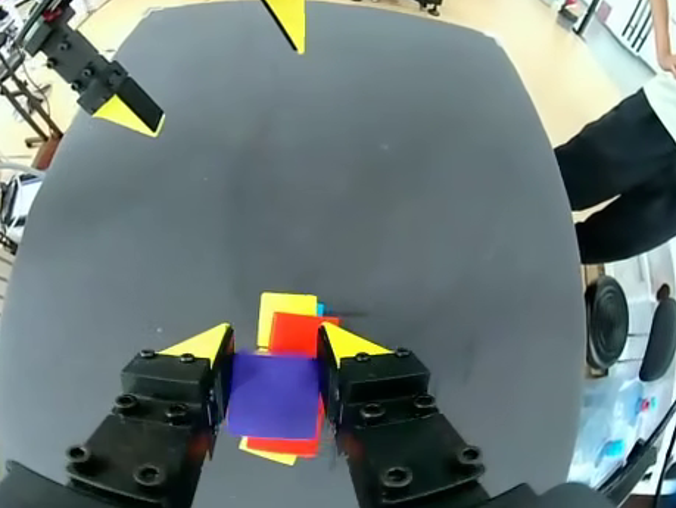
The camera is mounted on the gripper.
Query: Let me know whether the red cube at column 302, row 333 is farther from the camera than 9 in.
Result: No.
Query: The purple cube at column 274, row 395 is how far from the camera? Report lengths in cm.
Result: 9.6 cm.
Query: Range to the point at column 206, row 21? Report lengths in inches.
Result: 14.2 in.
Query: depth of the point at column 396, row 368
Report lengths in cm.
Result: 7.6 cm.
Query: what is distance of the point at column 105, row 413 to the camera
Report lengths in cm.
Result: 19.6 cm.
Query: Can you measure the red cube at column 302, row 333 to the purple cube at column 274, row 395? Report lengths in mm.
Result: 41 mm.
